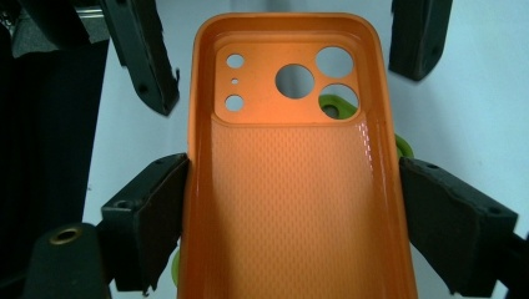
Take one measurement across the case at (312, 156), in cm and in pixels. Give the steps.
Actual size ≈ 6.6 cm
Opposite edges: (189, 156), (397, 156)
Apparent size = 397 - 189 = 208 px
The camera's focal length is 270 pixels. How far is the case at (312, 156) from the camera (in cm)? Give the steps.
Distance = focal length × actual size / apparent size = 270 × 6.6 / 208 = 8.6 cm
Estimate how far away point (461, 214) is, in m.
0.061
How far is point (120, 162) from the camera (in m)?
0.181
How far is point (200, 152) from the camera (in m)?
0.090
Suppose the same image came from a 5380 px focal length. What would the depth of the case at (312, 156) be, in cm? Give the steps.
Distance = focal length × actual size / apparent size = 5380 × 6.6 / 208 = 170.7 cm
